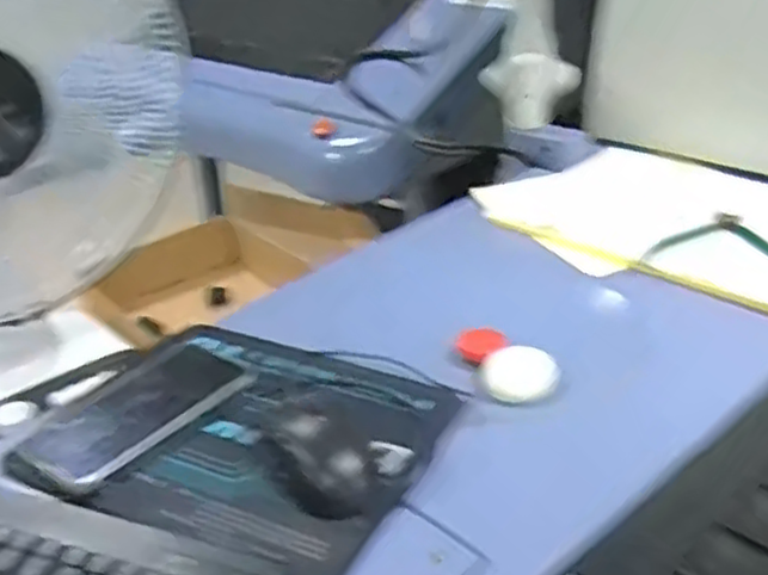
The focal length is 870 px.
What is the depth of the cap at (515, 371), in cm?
66.2
